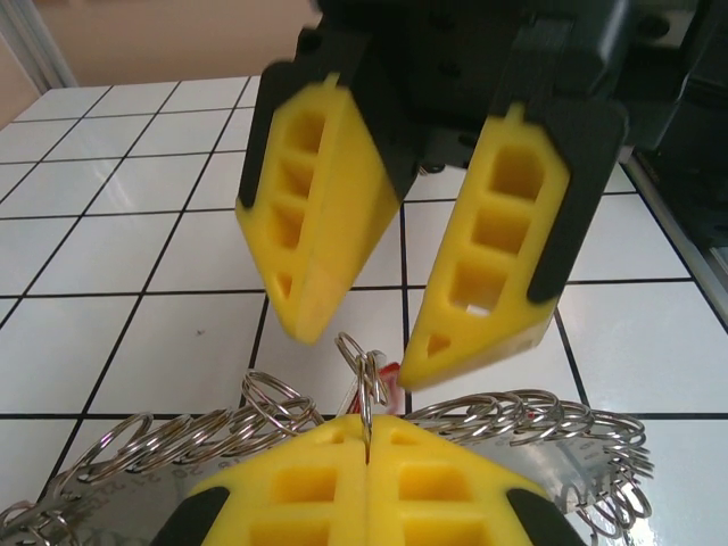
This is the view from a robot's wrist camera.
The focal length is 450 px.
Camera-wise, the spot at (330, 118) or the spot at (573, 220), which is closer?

spot at (573, 220)

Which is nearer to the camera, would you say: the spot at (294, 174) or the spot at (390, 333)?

spot at (294, 174)

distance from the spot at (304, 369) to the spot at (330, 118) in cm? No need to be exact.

21

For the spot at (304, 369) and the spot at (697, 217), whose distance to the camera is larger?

spot at (697, 217)

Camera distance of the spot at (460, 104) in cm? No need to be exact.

13

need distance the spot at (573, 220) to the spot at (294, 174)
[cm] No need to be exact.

7

